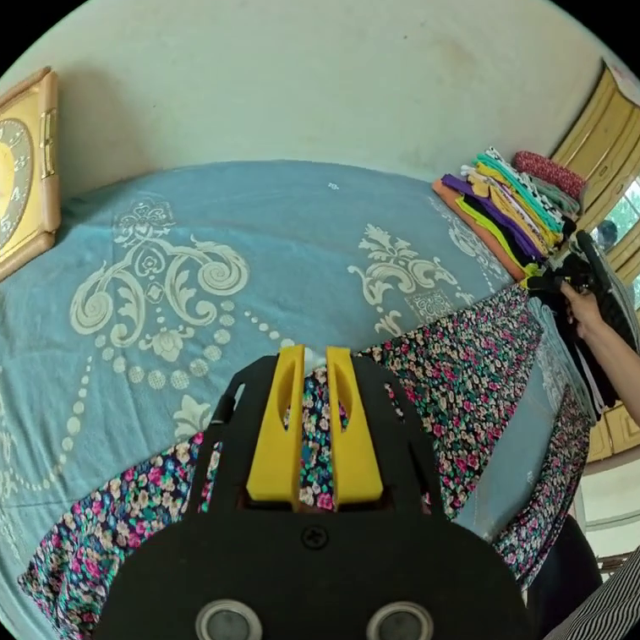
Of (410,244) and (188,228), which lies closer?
(188,228)

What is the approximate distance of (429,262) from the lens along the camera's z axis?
0.493 metres

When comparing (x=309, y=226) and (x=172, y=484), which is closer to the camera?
(x=172, y=484)

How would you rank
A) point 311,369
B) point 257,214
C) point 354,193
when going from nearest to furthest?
point 311,369 → point 257,214 → point 354,193

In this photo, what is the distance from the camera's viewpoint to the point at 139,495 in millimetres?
139

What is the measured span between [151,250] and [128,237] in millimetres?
68

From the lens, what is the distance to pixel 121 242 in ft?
0.995

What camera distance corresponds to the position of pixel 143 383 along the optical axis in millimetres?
208

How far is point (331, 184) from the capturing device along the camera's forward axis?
22.24 inches

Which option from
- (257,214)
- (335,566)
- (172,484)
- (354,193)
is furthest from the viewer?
(354,193)

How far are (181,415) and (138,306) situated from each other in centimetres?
15.8

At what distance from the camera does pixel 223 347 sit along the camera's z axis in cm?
25.9

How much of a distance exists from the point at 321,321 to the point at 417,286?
0.223 meters

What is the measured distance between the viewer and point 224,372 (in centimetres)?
24.4

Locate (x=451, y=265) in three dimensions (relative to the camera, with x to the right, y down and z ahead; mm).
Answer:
(318, -142, 527)

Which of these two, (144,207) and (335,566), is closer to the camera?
(335,566)

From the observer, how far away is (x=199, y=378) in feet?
0.759

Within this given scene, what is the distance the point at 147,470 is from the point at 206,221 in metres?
0.376

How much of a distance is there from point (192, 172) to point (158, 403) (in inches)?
20.62

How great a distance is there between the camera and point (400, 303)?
0.387 m

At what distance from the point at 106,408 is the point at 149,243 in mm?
260

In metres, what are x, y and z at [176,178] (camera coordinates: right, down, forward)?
(-0.316, -0.330, 0.433)

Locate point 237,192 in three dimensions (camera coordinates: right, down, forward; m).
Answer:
(-0.164, -0.266, 0.441)
